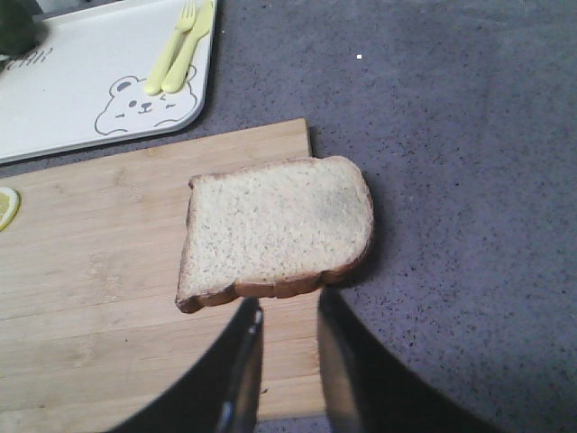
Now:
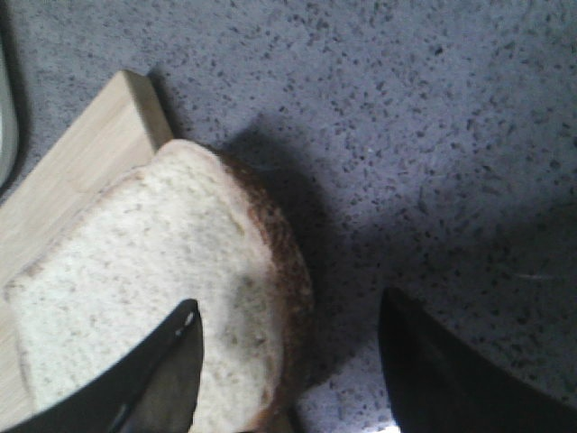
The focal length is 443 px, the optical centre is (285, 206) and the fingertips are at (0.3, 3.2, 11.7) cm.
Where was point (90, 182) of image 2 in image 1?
[260, 156]
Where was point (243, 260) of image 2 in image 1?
[357, 210]
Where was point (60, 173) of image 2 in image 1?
[240, 144]
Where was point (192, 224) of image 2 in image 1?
[335, 190]
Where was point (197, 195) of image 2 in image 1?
[343, 180]
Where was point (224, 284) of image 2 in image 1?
[343, 216]
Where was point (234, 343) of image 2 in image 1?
[340, 238]
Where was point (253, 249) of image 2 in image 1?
[364, 208]
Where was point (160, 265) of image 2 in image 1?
[311, 199]
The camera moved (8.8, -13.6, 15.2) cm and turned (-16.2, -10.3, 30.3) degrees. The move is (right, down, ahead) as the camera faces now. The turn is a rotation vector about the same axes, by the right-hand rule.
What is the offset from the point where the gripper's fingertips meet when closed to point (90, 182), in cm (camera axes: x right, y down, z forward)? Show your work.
In image 1: (260, 156)
Lens distortion: small
With the camera's turn undone = (260, 156) rotated by (16.2, 10.3, -30.3) degrees = (280, 27)
Disparity in x = 280 - 90 = 190 px
Pixels from centre = 280 - 285 = -5 px
Depth = (focal length * move right - pixels from centre * move ahead) / disparity = (443 * 8.8 - (-5) * 15.2) / 190 = (3898.4 - (-76)) / 190 = 3974.4 / 190 = 20.9 cm
Right of the camera = (x - centre x) * depth / focal length = (90 - 285) * 20.9 / 443 = -9.2 cm
Down from the camera = (y - centre y) * depth / focal length = (182 - 206) * 20.9 / 443 = -1.1 cm
From the fingertips = (right, down, depth) - fingertips = (-9.2, -1.1, 20.9) - (0.3, 3.2, 11.7) = (-9.5, -4.3, 9.2) cm
Between the fingers? no
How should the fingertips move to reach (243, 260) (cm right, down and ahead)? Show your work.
In image 1: (357, 210)
Lens distortion: small
With the camera's turn undone = (357, 210) rotated by (16.2, 10.3, -30.3) degrees = (401, 21)
Disparity in y = 21 - 260 = -239 px
Pixels from centre = 21 - 206 = -185 px
Depth = (focal length * move down - pixels from centre * move ahead) / disparity = (443 * (-13.6) - (-185) * 15.2) / (-239) = (-6024.8 - (-2812)) / (-239) = -3212.8 / (-239) = 13.4 cm
Right of the camera = (x - centre x) * depth / focal length = (243 - 285) * 13.4 / 443 = -1.3 cm
Down from the camera = (y - centre y) * depth / focal length = (260 - 206) * 13.4 / 443 = 1.6 cm
From the fingertips = (right, down, depth) - fingertips = (-1.3, 1.6, 13.4) - (0.3, 3.2, 11.7) = (-1.6, -1.6, 1.7) cm
Between the fingers? no
